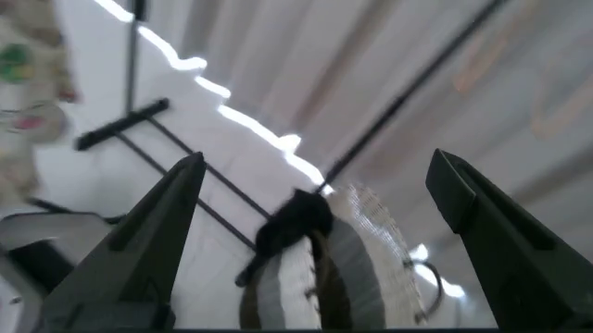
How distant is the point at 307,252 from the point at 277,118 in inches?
32.93

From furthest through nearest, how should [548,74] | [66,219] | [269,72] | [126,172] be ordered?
[269,72] > [126,172] > [548,74] > [66,219]

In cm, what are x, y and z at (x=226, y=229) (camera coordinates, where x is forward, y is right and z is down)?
(106.9, -24.1, 23.3)

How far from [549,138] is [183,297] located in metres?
1.196

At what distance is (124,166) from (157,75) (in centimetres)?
49.6

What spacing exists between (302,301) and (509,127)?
2.733 ft

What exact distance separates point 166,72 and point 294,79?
0.598m

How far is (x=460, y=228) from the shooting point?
15.9 centimetres

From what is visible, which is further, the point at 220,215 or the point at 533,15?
the point at 220,215

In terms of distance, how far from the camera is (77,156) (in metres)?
0.975

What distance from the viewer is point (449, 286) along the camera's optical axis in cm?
138.6

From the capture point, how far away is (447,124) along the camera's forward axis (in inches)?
39.80

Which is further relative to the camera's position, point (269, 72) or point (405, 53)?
point (269, 72)

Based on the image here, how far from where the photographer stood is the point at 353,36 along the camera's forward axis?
1014mm

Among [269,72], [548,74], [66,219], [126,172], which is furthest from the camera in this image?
[269,72]

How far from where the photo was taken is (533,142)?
0.915 metres

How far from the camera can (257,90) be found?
4.365 feet

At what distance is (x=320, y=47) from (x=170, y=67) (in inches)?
28.46

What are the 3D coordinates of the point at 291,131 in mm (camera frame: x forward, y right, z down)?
(1370, -13, -150)

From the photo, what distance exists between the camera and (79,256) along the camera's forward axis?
0.599 m

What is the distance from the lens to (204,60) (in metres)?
1.408

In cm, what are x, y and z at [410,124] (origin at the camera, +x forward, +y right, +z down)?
(106.8, 41.7, -14.4)

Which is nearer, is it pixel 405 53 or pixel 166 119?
pixel 405 53
